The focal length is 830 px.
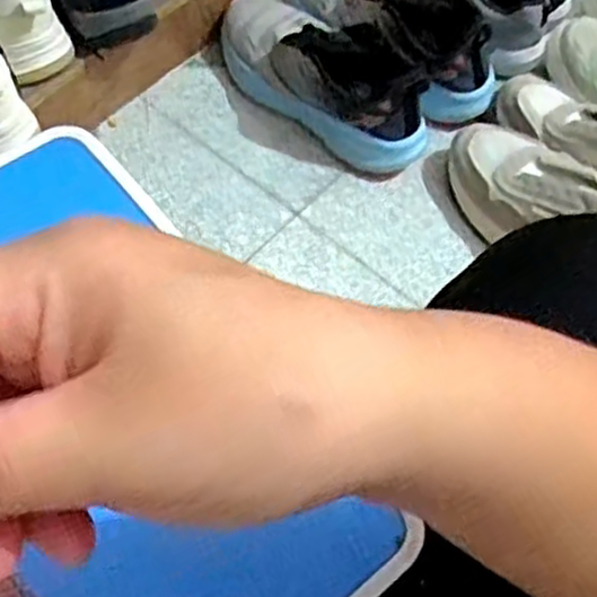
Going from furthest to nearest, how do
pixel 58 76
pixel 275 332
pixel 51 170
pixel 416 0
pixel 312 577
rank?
pixel 416 0 → pixel 58 76 → pixel 51 170 → pixel 312 577 → pixel 275 332

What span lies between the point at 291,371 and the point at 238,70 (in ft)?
2.774

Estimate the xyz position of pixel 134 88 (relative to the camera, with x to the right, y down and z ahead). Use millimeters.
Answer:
(-188, -241, 937)

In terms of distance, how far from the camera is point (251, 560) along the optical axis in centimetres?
28.7

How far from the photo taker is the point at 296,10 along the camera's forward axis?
3.131ft

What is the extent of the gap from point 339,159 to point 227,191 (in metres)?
0.131

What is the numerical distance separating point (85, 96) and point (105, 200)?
54.6 centimetres

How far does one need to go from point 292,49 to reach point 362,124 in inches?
4.69

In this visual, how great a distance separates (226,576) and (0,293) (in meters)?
0.162

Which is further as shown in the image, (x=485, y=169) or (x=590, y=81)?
(x=590, y=81)

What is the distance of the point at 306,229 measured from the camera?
882 mm

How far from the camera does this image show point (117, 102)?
3.033ft

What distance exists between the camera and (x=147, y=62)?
0.930 meters

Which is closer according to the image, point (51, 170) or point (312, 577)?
point (312, 577)

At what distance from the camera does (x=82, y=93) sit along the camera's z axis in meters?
0.849

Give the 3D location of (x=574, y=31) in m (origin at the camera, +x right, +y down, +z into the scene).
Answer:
(0.328, -0.317, 0.985)

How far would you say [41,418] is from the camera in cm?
15.7

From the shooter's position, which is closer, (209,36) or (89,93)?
(89,93)

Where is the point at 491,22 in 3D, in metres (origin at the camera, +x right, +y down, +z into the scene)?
(0.221, -0.317, 0.947)

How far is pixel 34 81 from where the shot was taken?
0.779 meters

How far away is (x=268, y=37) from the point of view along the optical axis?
3.063 feet

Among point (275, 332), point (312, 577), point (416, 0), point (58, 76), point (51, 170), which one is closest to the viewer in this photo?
point (275, 332)

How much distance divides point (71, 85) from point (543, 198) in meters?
0.489
